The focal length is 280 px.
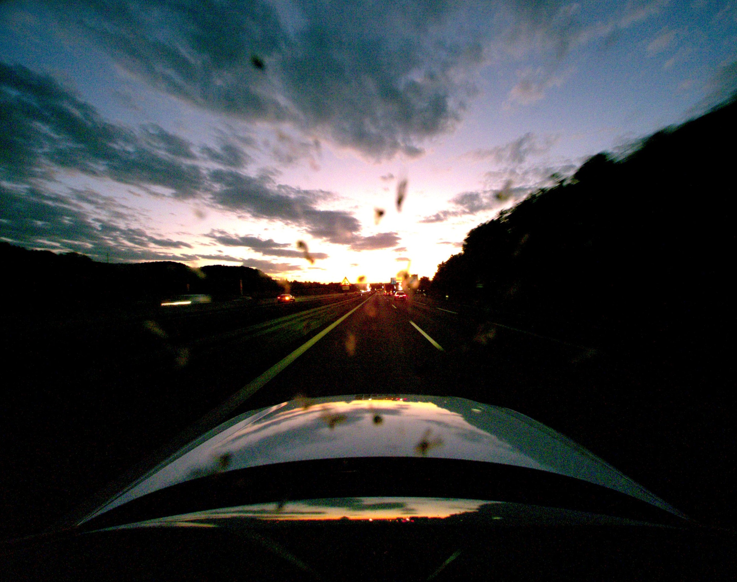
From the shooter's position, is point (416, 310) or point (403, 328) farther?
point (416, 310)

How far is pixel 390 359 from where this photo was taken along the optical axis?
618cm

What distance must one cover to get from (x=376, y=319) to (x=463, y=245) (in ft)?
165

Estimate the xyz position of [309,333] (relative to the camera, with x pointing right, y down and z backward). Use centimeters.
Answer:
(-216, 153, -1017)

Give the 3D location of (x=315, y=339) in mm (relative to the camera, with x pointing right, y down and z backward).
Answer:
(-1707, 1527, -8966)

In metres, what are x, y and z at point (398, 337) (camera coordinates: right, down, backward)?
(0.97, 1.49, -8.96)

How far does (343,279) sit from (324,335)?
2090cm

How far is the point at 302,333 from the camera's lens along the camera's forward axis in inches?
398

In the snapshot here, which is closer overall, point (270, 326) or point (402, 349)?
point (402, 349)

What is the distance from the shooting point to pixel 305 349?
7.35 metres

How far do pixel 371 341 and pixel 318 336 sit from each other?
2060mm

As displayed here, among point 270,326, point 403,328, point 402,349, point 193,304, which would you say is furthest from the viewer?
point 193,304

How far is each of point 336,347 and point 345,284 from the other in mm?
22849

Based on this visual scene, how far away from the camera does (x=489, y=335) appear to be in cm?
909

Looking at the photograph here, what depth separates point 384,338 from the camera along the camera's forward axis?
8879 mm

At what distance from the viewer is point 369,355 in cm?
653

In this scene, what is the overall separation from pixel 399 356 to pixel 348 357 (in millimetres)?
1167

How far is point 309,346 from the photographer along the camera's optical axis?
7.74m

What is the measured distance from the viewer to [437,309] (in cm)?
2166

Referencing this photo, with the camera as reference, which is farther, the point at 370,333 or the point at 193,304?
the point at 193,304

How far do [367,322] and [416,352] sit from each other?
7000 mm

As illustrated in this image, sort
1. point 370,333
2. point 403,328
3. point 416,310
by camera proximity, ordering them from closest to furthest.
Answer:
point 370,333 < point 403,328 < point 416,310

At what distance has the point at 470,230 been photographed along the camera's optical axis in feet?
194
